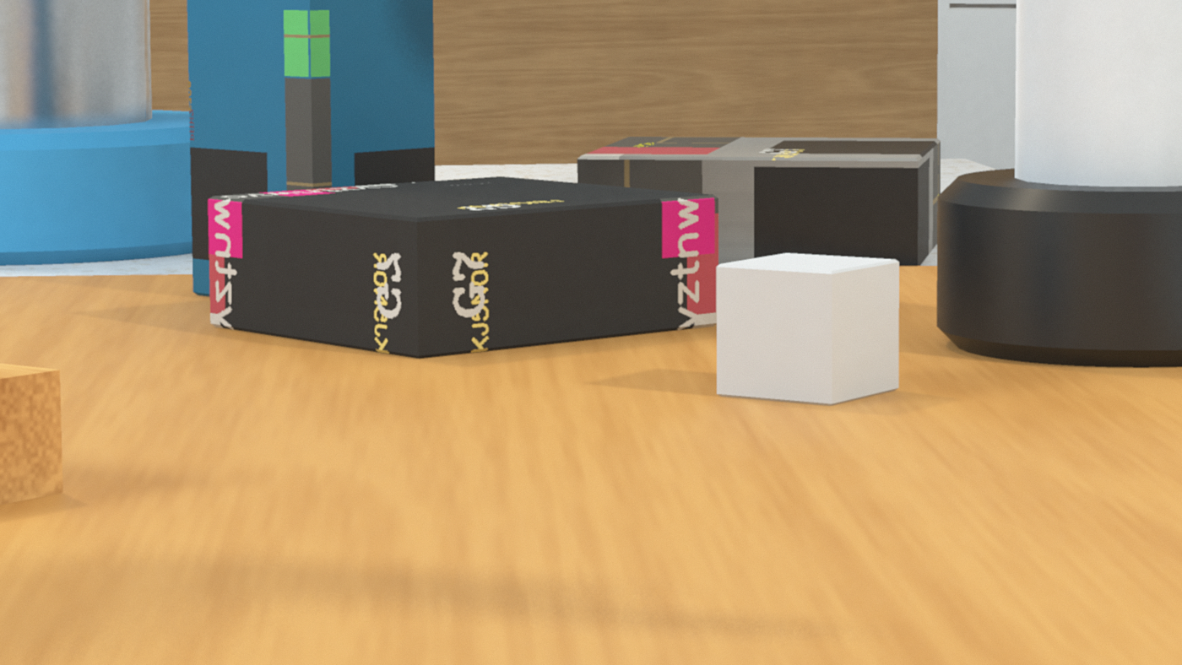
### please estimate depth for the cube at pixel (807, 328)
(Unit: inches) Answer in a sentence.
That's 24.6 inches.

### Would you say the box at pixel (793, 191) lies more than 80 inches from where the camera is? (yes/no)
No

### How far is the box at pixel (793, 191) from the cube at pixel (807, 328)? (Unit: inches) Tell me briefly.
10.1 inches

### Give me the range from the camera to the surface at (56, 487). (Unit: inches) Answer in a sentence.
The camera is 21.0 inches from the surface at (56, 487).

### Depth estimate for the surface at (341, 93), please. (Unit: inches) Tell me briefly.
Depth: 30.8 inches.

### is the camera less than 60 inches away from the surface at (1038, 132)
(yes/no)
Yes

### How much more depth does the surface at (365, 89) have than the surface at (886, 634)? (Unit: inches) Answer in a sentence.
My estimate is 14.2 inches.

